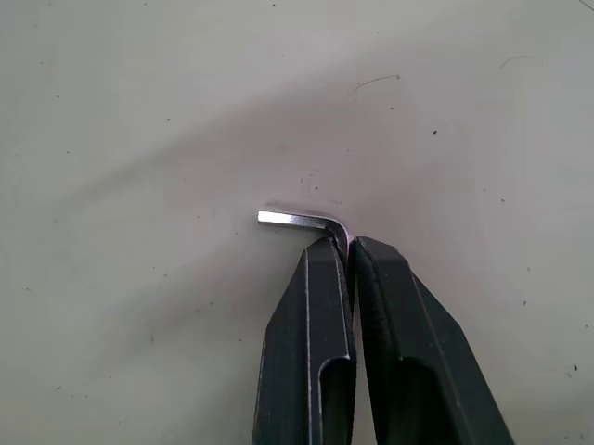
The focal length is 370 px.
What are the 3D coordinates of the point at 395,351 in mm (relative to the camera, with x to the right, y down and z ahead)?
(17, 22, 61)

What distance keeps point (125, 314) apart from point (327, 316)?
0.06 meters

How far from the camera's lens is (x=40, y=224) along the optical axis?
0.340 feet

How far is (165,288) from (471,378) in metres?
0.08

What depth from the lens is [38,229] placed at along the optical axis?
0.339 feet

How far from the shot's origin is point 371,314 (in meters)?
0.07

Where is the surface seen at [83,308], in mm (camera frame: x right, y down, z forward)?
(-57, 24, 99)

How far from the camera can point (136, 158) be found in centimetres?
10.6

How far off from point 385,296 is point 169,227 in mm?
64

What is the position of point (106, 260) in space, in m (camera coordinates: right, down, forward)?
(-0.052, 0.011, 0.102)

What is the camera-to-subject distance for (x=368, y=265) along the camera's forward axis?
0.253 feet

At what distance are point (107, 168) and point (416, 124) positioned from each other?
0.302 feet

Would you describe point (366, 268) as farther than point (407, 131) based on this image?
No

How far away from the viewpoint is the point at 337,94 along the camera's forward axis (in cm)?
11.1

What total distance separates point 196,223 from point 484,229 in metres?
0.08

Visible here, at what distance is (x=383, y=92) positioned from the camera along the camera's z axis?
0.11 metres

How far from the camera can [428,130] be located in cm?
10.9

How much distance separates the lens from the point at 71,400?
95mm

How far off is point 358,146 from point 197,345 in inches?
2.84
